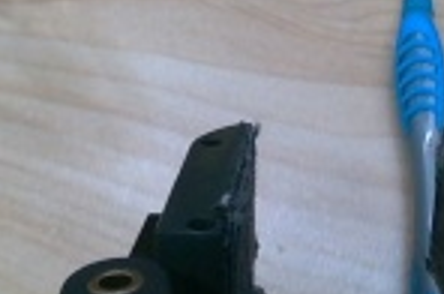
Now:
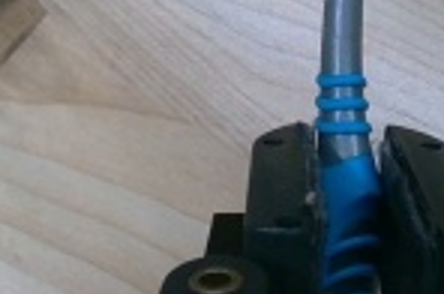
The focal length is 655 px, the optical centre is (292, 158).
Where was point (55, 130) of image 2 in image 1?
[60, 18]
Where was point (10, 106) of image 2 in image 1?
[15, 7]
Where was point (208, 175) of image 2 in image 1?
[209, 31]
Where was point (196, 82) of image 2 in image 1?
out of view
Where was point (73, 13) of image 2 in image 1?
out of view
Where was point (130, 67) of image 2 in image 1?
out of view
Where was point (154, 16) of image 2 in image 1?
out of view
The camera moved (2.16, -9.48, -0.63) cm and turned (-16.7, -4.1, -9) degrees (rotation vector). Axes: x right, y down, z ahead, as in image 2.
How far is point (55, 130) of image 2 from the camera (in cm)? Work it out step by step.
Same point in image 1: (60, 18)
Lens distortion: small
With the camera's turn undone = (60, 18) rotated by (16.7, 4.1, 9) degrees = (130, -231)
Disparity in y = -231 - 130 = -361 px
Pixels from centre = -231 - 158 = -389 px
Depth = (focal length × move down - pixels from centre × move ahead) / disparity = (655 × (-9.48) - (-389) × (-0.63)) / (-361) = (-6209.4 - 245.07) / (-361) = -6454.47 / (-361) = 17.9 cm
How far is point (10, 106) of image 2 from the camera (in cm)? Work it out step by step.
Same point in image 1: (15, 7)
Lens distortion: small
With the camera's turn undone = (15, 7) rotated by (16.7, 4.1, 9) degrees = (82, -252)
Disparity in y = -252 - 106 = -358 px
Pixels from centre = -252 - 158 = -410 px
Depth = (focal length × move down - pixels from centre × move ahead) / disparity = (655 × (-9.48) - (-410) × (-0.63)) / (-358) = (-6209.4 - 258.3) / (-358) = -6467.7 / (-358) = 18.1 cm
